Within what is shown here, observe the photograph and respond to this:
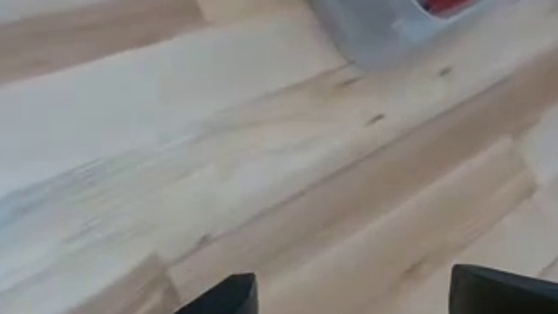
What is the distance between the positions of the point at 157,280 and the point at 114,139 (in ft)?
0.212

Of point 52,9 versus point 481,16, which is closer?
point 52,9

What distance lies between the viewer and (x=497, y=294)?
0.271 feet

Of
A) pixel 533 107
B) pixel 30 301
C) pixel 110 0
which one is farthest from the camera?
pixel 533 107

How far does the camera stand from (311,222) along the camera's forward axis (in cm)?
28.3

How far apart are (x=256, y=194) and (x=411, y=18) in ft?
0.391

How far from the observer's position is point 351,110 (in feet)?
1.057

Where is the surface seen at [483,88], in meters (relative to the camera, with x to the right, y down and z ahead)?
(0.144, -0.048, 0.389)

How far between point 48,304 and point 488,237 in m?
0.256

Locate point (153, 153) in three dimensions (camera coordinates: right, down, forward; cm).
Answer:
(-5.6, -0.1, 25.4)

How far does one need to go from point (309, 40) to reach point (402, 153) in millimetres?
86

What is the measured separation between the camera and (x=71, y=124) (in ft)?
0.791

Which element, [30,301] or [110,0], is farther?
[110,0]

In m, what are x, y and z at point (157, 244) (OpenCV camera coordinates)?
(-0.052, 0.038, 0.240)

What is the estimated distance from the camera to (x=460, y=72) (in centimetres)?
38.3

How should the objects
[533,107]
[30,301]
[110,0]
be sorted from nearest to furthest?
[30,301] → [110,0] → [533,107]

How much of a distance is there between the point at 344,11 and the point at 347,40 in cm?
1.7

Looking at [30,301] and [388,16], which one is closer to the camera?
[30,301]

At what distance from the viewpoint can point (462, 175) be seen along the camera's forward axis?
349 millimetres

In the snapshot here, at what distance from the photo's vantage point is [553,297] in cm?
7.7

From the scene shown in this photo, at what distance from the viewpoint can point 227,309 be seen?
0.281 feet

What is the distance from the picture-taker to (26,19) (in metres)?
0.249

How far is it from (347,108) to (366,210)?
6.0 cm
